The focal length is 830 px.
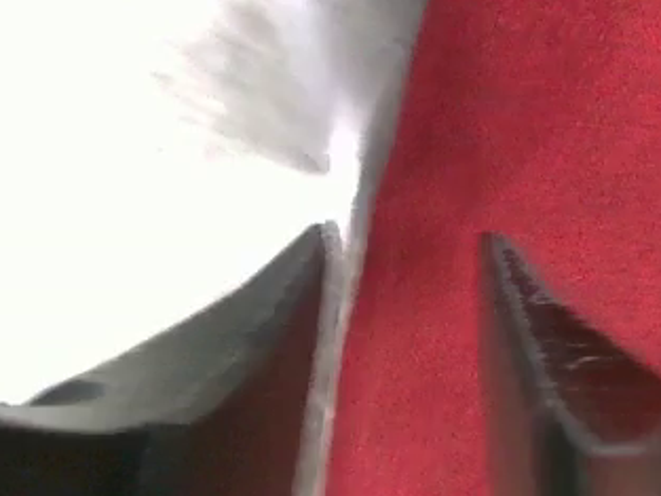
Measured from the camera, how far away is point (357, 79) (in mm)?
156

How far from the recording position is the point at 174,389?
8.2 cm

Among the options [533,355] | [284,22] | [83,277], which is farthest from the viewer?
[83,277]

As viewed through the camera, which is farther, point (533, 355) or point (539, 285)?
point (539, 285)

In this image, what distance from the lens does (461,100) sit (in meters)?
0.157

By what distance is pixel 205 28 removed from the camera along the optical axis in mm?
149

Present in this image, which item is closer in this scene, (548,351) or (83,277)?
(548,351)

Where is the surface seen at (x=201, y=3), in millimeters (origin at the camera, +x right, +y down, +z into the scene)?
(-23, -43, 147)

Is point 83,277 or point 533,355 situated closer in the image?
point 533,355

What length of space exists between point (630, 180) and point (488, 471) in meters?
0.083

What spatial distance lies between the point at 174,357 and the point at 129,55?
0.258 feet

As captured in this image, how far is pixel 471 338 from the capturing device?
188mm

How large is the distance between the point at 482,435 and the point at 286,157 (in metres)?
0.087

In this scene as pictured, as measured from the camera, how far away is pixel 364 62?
15.4cm

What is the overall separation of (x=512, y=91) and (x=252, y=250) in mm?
62

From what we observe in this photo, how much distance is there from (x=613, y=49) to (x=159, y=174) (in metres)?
0.091

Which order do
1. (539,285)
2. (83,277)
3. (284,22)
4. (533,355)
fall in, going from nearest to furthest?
(533,355), (539,285), (284,22), (83,277)

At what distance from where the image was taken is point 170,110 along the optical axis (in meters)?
0.158

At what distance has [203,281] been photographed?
0.179m

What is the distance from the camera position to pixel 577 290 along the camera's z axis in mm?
183

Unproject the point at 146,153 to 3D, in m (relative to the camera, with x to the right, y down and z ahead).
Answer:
(-0.035, -0.018, 0.162)

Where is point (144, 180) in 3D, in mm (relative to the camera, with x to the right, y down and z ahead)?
(-36, -13, 166)

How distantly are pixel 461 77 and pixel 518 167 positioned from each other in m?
0.024
